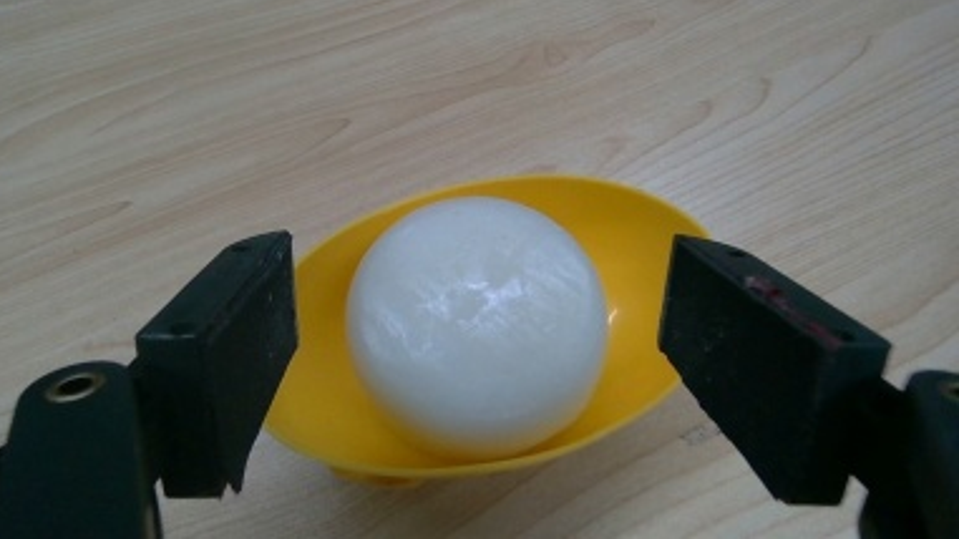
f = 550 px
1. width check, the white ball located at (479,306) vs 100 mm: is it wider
No.
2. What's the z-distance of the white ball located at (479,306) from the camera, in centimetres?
12.9
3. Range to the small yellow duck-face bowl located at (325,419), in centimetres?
14.1
